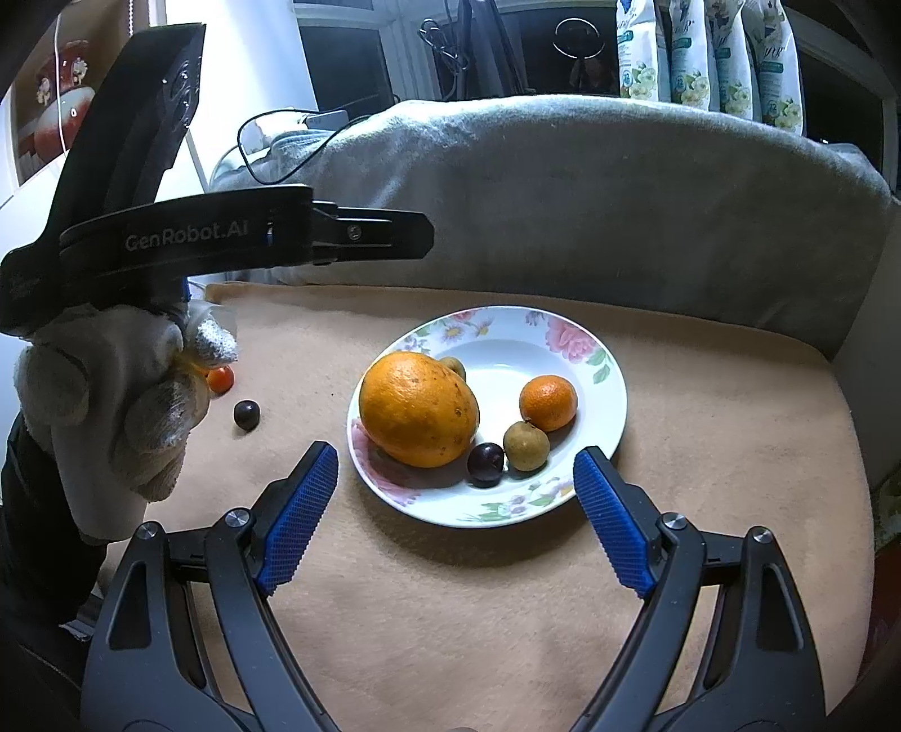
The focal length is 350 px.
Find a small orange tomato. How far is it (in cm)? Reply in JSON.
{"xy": [220, 379], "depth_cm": 31.3}
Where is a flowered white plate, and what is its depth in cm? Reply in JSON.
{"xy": [505, 347], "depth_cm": 26.8}
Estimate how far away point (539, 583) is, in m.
0.146
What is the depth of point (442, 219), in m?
0.281
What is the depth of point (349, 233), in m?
0.103
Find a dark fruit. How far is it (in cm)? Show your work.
Location: (486, 458)
Opposite edges: (467, 463), (504, 463)
Span in pixels = 504 - 467 = 37 px
True span: about 2.2 cm
Distance from the camera = focal length * true span / span in pixels = 350 * 2.2 / 37 = 20.8 cm
